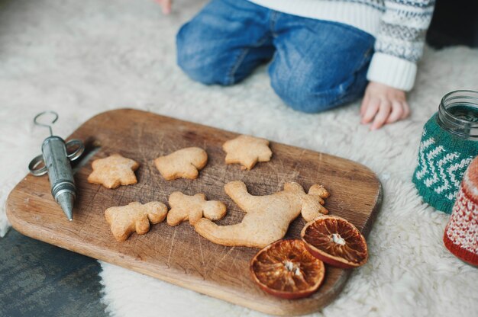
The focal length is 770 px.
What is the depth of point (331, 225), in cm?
75.1
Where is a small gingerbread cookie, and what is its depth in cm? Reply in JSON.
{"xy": [134, 218], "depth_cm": 77.6}
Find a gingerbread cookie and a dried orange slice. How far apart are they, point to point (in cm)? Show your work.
Gingerbread cookie: at (265, 214), depth ≈ 76.9 cm
Dried orange slice: at (287, 270), depth ≈ 71.9 cm
Offset in the image plane ≈ 5.2 cm
Depth offset = 76.9 − 71.9 = 5.0 cm
Straight-line distance = √(offset in the image plane² + depth offset²) = √(5.2² + 5.0²) = 7.2 cm
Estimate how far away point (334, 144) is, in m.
0.947
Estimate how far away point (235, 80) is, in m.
1.078
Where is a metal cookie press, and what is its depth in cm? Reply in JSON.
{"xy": [57, 165], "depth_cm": 82.2}
